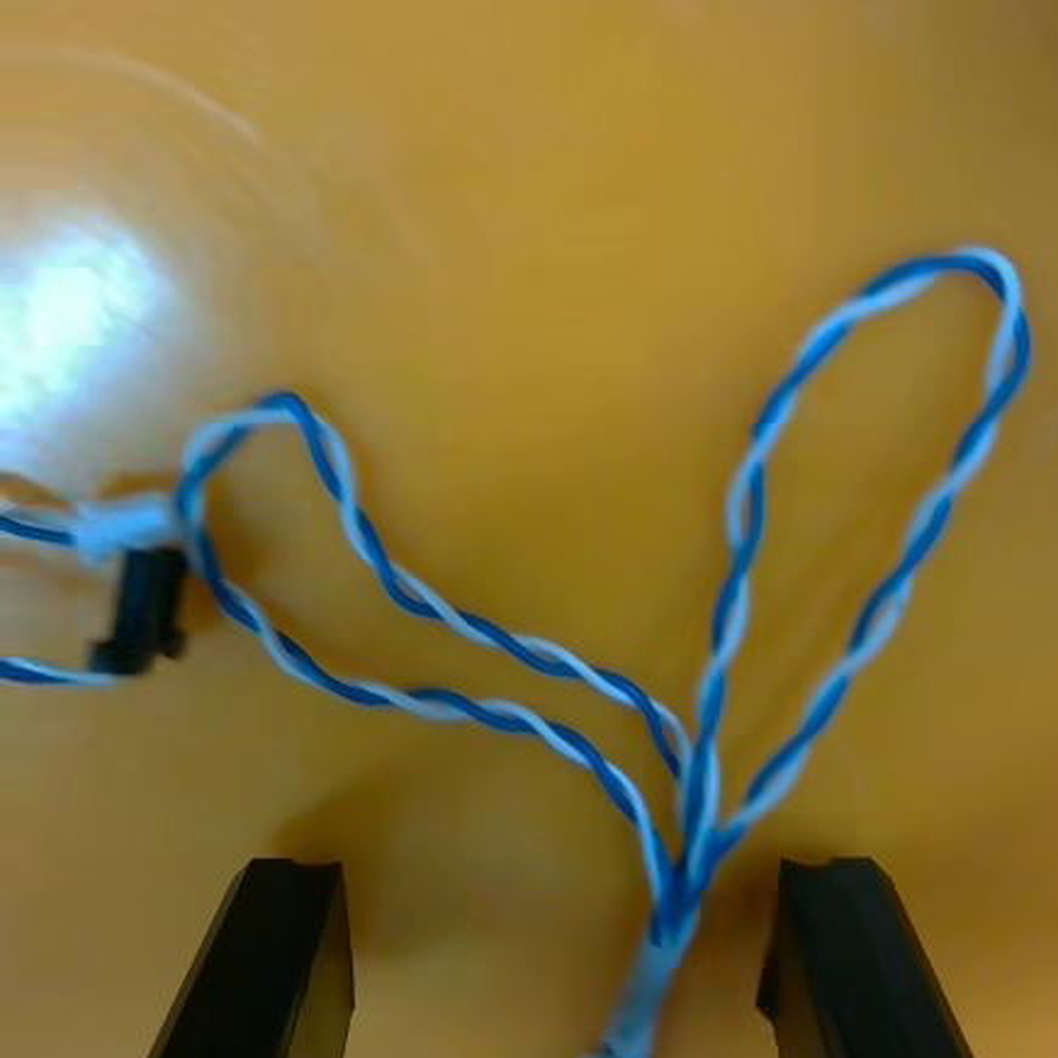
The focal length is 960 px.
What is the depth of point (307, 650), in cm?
9.2
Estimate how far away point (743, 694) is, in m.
0.094
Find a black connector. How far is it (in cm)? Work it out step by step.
Pixel: (152, 587)
Edge pixels: (136, 675), (140, 551)
Span in pixels = sqrt((140 - 136)^2 + (675 - 551)^2) = 124 px
Actual span: about 1.1 cm
Distance from the camera = focal length * actual span / span in pixels = 960 * 1.1 / 124 = 8.5 cm
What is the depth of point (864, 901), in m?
0.092
